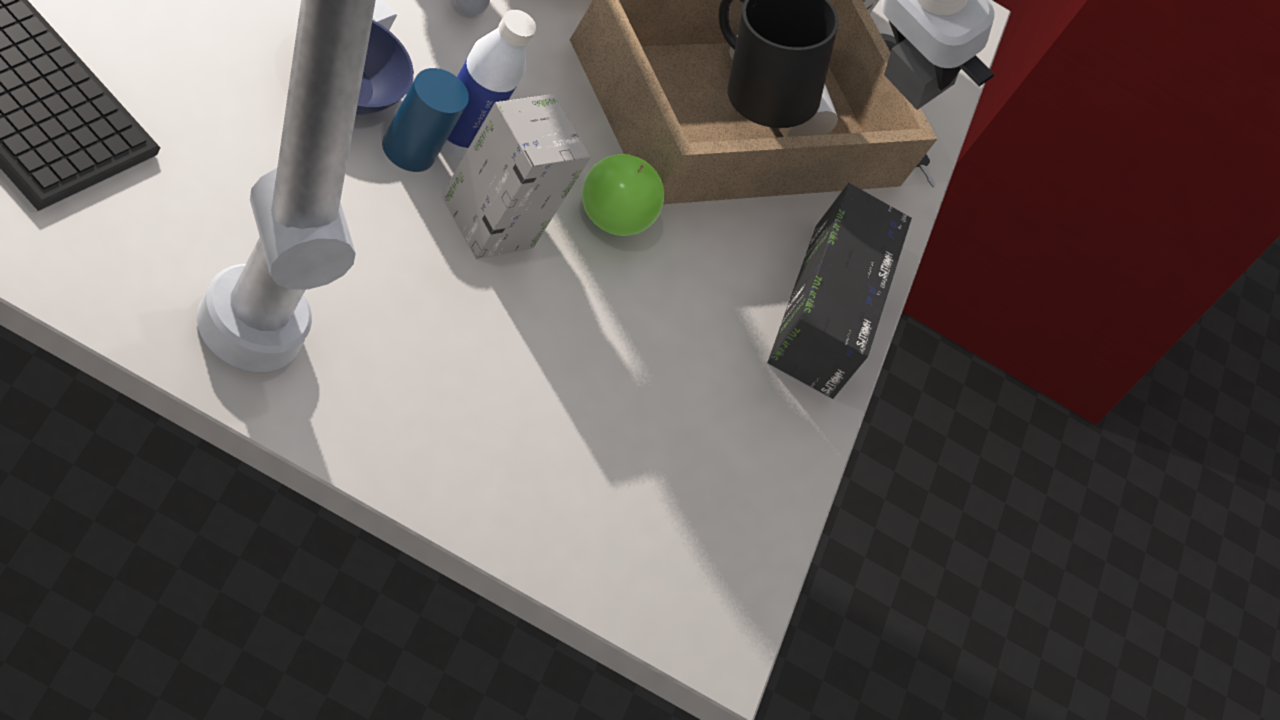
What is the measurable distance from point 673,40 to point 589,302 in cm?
36.0

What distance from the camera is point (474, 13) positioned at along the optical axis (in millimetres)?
2473

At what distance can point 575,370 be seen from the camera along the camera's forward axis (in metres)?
2.285

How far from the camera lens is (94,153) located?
217.9 centimetres

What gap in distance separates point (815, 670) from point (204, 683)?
32.75 inches

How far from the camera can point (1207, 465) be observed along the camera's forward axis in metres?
3.996

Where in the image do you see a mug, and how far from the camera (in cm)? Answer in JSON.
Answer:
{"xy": [779, 58], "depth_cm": 240.7}

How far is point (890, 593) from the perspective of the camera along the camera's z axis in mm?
3577

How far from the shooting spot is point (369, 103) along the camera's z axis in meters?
2.360

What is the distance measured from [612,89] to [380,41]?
23.1 centimetres

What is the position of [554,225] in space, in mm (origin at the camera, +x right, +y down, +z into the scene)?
(-77, -121, 2376)

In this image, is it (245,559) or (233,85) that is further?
(245,559)

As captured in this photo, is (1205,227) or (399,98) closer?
(399,98)

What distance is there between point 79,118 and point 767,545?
683 mm

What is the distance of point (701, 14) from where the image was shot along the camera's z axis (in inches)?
100.58

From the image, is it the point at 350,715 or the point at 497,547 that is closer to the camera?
the point at 497,547

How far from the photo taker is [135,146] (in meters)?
2.205

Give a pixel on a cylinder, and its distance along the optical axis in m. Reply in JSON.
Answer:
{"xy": [425, 119], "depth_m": 2.289}

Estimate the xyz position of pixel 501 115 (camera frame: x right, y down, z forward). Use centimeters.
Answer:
(-11.8, -20.8, 224.0)
